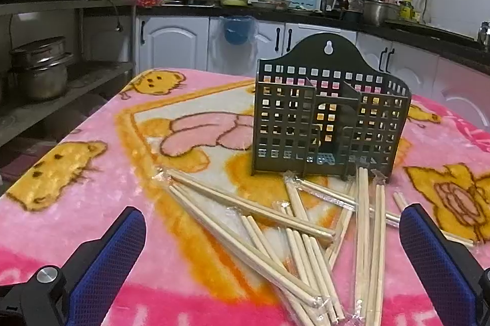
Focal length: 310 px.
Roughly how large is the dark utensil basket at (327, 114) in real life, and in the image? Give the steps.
Physical span ≈ 17.4 cm
Opposite edges: (328, 174), (336, 34)
Span in pixels = √((336 - 328)² + (174 - 34)²) = 140 px
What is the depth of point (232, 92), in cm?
65.5
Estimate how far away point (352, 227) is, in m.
0.277
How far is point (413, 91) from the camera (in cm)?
104.5
